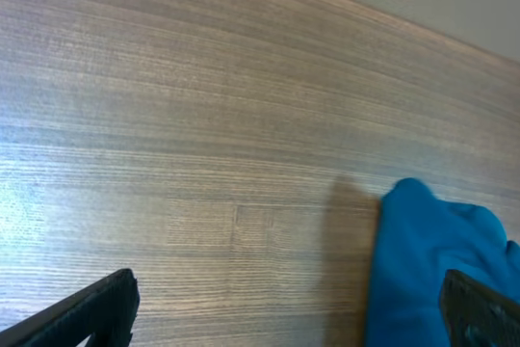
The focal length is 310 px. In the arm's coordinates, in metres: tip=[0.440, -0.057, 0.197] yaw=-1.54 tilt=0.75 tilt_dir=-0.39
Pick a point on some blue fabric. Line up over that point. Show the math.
Blue fabric: pixel (439, 235)
Going straight down, the gripper lands at: (207, 256)
Error right in the image ≈ 0.254 m
Error up in the image ≈ 0.024 m
Image right, in the arm's axes = (cos(yaw), sin(yaw)) = (cos(-1.54), sin(-1.54)) = (0.031, -1.000)
Image up, in the arm's axes = (-sin(yaw), cos(yaw)) = (1.000, 0.031)
Move = error right × image right + error up × image up = 0.254 × (0.031, -1.000) + 0.024 × (1.000, 0.031) = (0.032, -0.253) m
New position = tip + move = (0.440, -0.057) + (0.032, -0.253) = (0.472, -0.310) m
Distance to move = √(0.032² + (-0.253)²) = 0.255 m
Already lined up (within 0.02 m)? 0.255 ≥ 0.02, so no
